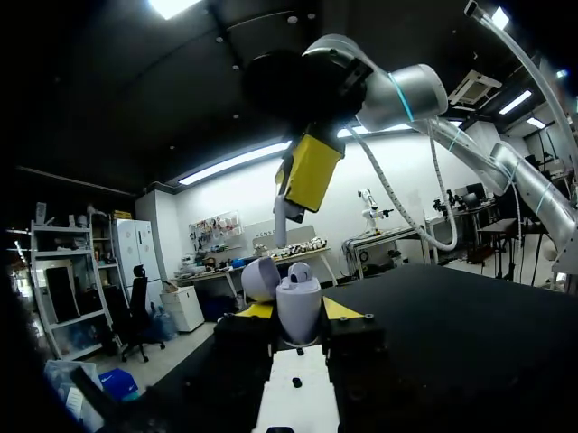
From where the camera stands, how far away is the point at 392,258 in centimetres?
278.3

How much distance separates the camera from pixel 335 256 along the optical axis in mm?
3057

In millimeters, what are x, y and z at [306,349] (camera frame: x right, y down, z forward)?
(7, 208, 275)

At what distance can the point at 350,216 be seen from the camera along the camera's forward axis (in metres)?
3.08

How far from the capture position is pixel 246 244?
3224mm

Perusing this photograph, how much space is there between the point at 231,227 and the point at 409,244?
10.411 ft

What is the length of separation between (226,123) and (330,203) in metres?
2.37

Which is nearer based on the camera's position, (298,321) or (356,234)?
(298,321)

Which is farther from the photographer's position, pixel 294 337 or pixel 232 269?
pixel 232 269

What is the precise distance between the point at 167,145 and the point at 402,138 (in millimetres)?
4578

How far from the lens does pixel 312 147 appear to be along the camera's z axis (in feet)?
0.32

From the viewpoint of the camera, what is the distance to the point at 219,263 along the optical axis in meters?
3.24

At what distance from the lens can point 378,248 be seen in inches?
116.80

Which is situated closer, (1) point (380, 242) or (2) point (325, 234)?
(1) point (380, 242)

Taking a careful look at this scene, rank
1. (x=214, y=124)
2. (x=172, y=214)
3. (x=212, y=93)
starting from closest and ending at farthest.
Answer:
(x=212, y=93) → (x=214, y=124) → (x=172, y=214)

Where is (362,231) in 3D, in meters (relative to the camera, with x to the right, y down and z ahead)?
(0.993, 0.071, 3.037)

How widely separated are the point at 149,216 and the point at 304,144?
401.8 centimetres

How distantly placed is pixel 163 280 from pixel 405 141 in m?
5.23

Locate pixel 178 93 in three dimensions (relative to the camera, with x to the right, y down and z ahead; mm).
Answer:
(-1776, -1921, 1781)

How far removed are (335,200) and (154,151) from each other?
3668mm

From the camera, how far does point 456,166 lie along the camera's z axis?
2.89 meters

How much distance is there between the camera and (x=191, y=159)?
307.4cm

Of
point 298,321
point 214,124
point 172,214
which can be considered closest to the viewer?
point 298,321
